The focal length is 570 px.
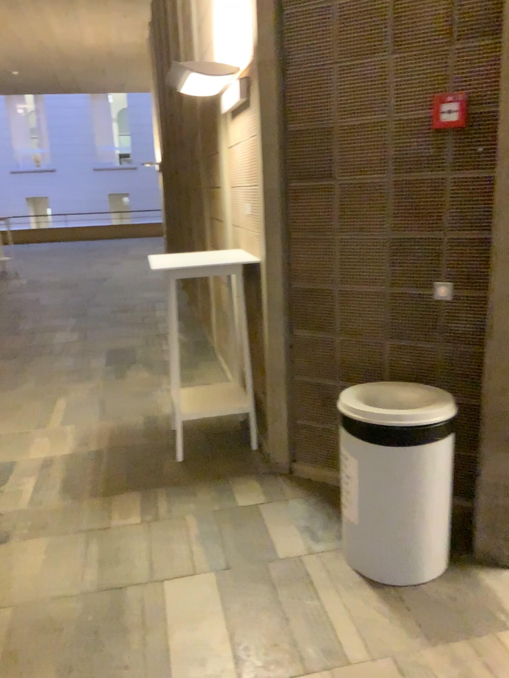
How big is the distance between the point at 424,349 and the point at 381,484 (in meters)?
0.75

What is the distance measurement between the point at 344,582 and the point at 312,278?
140cm

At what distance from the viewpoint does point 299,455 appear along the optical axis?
3.14 m

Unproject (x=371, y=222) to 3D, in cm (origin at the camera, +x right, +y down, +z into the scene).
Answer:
(55, -51, 263)

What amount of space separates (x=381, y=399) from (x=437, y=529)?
22.2 inches

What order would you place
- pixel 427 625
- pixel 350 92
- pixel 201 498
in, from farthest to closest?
pixel 201 498
pixel 350 92
pixel 427 625

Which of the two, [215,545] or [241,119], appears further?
[241,119]

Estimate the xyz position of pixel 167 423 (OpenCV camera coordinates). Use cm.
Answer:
(-59, 63, 389)

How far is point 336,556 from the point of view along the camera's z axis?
8.03 feet

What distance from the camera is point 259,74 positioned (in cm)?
271

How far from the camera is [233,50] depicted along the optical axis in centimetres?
307

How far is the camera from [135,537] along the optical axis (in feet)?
8.65

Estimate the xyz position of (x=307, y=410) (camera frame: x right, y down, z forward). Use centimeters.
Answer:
(29, 43, 305)

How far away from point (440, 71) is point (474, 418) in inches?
56.3

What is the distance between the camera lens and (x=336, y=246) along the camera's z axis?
274 cm

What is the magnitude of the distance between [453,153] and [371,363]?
1031mm

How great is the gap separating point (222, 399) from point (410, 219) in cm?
178

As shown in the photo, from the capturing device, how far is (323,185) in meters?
2.70

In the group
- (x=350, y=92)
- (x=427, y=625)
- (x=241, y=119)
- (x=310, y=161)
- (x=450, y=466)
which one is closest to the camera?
(x=427, y=625)

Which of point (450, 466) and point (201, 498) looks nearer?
point (450, 466)

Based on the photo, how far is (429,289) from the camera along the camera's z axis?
2566 mm

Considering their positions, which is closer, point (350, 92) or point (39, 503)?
point (350, 92)

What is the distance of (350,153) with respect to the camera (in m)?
2.60
